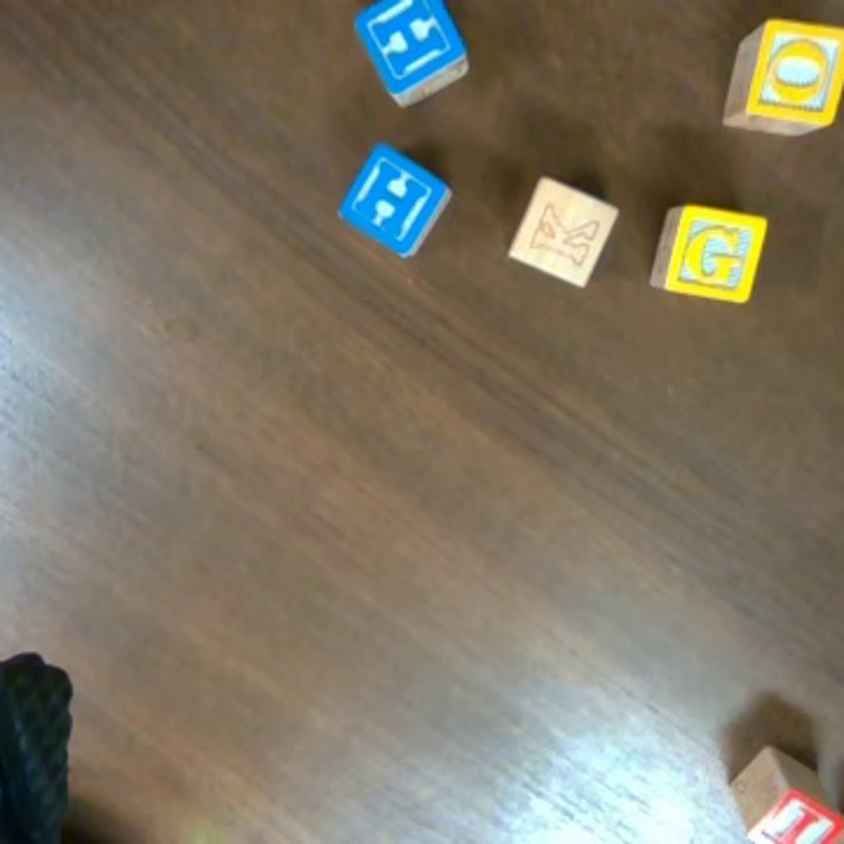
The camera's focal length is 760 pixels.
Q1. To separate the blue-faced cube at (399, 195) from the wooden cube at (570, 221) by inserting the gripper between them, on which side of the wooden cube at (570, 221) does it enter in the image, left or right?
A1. Left.

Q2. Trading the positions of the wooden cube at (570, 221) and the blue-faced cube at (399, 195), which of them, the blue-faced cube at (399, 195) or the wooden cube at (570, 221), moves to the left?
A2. The wooden cube.

